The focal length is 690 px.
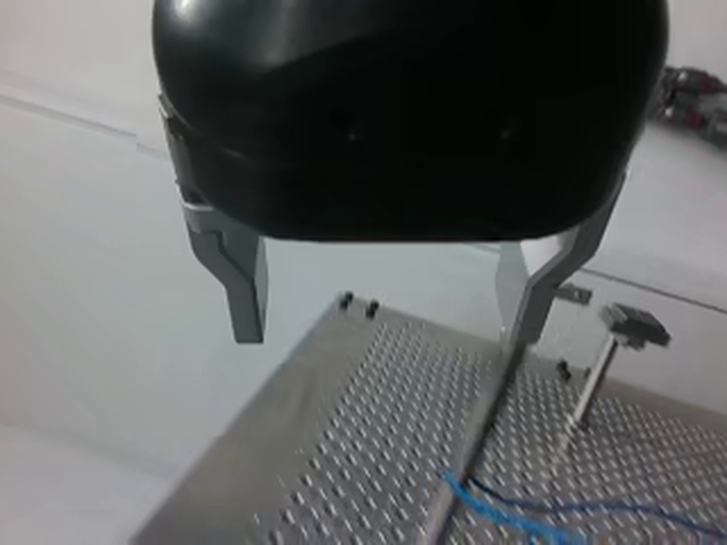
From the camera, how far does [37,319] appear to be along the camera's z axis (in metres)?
1.376

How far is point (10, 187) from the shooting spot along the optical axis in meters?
1.312

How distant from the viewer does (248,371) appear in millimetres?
1329

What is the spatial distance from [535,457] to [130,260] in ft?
3.244

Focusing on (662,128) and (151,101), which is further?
(151,101)

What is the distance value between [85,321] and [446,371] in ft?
3.146

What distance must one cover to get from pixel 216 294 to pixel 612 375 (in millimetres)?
722

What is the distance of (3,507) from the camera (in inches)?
47.92

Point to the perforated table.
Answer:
(357, 455)

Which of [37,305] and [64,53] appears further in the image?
[64,53]

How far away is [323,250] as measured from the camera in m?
1.229

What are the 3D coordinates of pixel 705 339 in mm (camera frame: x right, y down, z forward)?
(561, 111, 1161)

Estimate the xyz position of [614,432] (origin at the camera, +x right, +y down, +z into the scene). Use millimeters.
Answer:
(218, 140, 609)

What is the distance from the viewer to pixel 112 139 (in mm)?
1256

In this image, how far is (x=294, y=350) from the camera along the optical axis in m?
0.584

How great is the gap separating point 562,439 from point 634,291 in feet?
2.200

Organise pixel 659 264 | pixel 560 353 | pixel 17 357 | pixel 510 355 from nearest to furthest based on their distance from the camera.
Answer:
1. pixel 510 355
2. pixel 560 353
3. pixel 659 264
4. pixel 17 357

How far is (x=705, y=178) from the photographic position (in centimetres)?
134.1
